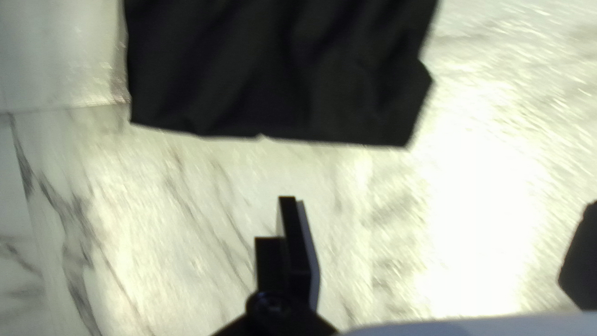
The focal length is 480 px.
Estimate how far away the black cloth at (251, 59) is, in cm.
37.1
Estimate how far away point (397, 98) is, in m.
0.369
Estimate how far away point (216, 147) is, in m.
0.415
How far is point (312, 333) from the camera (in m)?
0.098
